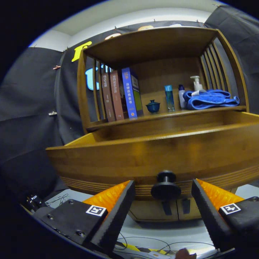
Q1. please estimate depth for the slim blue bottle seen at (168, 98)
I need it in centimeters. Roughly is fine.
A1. Somewhere near 56 centimeters.

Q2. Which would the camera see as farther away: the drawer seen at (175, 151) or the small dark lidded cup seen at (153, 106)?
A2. That would be the small dark lidded cup.

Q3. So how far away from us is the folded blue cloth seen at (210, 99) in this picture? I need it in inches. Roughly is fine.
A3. It's 12 inches away.

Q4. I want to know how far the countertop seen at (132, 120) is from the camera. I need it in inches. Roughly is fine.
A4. That's 15 inches.

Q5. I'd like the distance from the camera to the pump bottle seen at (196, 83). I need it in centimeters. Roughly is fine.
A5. It's 50 centimeters away.

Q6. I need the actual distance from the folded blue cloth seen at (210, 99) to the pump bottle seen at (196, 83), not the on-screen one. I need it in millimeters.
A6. Best guess: 261 millimeters.

